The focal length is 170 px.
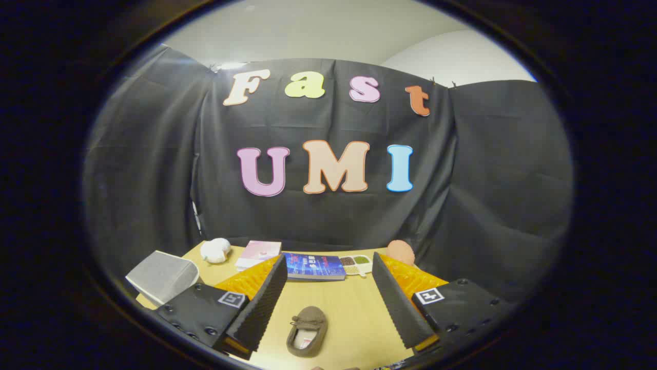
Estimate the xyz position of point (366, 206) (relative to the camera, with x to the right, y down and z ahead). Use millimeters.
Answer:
(193, 97, 950)

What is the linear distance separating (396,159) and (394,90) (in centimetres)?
52.2

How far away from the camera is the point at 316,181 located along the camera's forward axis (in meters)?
0.892

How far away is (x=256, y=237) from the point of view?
0.903 metres

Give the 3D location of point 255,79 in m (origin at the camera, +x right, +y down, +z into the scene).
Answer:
(-0.479, -0.804, 0.738)

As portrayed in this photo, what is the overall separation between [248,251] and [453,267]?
49.02 inches

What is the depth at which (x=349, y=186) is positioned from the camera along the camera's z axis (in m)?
0.920

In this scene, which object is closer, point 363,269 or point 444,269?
point 363,269

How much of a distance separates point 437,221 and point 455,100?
3.462 feet

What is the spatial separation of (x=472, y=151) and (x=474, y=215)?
0.465 meters

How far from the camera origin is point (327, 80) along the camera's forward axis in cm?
79.0

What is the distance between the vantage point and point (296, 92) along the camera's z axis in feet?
2.591

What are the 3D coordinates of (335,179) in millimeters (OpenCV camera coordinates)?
(18, -74, 903)

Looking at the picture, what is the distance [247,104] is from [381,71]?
881mm

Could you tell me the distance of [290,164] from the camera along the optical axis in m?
0.863

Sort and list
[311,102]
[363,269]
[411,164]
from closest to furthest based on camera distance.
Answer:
[363,269], [311,102], [411,164]

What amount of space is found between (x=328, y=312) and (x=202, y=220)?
37.39 inches

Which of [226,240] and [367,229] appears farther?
[367,229]

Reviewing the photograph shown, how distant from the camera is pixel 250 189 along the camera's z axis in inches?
33.80

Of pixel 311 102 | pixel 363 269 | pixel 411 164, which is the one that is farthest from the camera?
pixel 411 164

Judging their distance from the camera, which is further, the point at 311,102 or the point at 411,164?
the point at 411,164

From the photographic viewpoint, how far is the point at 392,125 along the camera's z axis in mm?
875

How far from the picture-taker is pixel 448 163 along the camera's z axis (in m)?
0.937
